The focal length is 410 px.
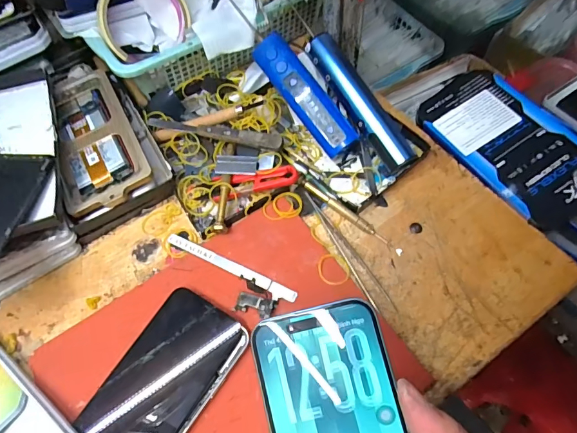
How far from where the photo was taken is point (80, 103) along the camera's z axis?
42.0cm

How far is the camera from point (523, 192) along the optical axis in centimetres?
37.6

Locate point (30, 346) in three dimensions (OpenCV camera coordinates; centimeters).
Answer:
(-21.5, 10.8, 34.6)

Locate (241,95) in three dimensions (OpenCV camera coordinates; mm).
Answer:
(-50, -127, 436)

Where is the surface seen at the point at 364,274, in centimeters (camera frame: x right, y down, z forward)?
(6.6, 5.0, 35.8)

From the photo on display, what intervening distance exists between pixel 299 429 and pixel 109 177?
0.904 ft

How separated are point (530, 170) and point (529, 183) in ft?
0.04

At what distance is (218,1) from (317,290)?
0.32 metres

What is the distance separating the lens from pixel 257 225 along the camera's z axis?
0.38 metres

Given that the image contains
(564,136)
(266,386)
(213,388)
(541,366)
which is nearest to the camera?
(266,386)

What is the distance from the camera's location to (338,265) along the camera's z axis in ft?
1.19

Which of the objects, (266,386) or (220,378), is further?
(220,378)

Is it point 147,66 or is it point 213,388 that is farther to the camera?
point 147,66

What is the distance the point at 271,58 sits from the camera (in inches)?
15.36

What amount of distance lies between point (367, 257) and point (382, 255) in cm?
1.3

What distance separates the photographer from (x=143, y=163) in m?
0.38

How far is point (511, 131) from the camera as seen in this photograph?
40.2cm

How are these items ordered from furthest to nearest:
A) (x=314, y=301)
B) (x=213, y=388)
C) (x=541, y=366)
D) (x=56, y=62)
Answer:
1. (x=541, y=366)
2. (x=56, y=62)
3. (x=314, y=301)
4. (x=213, y=388)

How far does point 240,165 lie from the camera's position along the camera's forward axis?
0.40 m

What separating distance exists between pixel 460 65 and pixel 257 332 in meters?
0.49

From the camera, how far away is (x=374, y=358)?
22.0 centimetres

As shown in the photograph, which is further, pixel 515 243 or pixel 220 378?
pixel 515 243

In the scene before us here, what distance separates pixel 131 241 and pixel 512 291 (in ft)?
1.11
